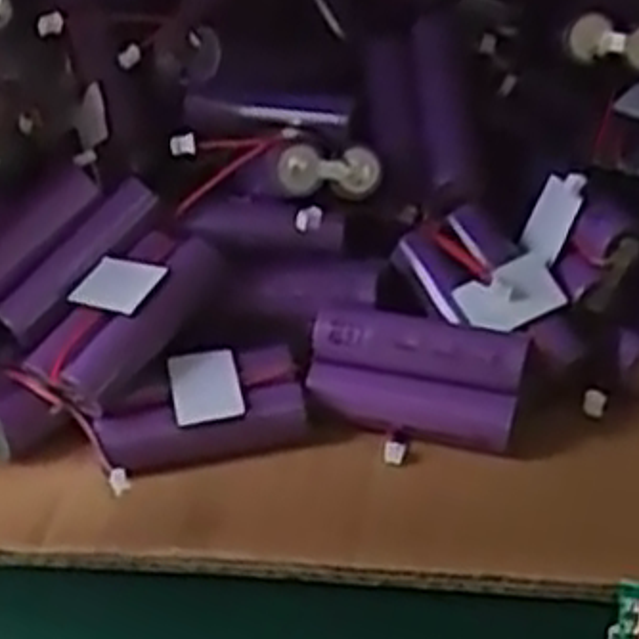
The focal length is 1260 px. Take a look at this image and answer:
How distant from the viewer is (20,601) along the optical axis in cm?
36.1

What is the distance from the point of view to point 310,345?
15.64 inches

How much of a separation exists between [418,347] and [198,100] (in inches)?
5.44

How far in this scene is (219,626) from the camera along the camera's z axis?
357 millimetres

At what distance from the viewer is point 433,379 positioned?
1.272 feet

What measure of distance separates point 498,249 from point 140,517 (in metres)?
0.14

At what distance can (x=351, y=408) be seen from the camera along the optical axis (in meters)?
0.40

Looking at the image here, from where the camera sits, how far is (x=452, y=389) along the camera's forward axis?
0.39 meters

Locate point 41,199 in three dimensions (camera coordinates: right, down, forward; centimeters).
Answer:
(-9.8, -4.2, 44.1)

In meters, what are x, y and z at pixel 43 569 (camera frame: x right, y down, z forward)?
(-0.080, 0.073, 0.360)

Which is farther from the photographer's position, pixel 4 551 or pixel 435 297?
pixel 435 297

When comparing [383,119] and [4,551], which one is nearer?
[4,551]

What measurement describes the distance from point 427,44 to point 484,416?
134 mm

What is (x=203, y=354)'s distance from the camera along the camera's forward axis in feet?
1.30

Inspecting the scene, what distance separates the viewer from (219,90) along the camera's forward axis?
0.45 meters

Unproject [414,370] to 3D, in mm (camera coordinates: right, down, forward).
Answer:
(29, 16, 389)

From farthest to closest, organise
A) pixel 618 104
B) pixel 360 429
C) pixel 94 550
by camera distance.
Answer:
pixel 618 104 → pixel 360 429 → pixel 94 550

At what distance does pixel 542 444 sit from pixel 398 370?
0.162ft

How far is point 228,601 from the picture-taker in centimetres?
35.4

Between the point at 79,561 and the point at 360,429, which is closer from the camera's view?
the point at 79,561

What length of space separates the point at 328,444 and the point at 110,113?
160mm

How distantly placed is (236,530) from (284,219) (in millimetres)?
113

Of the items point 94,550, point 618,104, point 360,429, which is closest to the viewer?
point 94,550
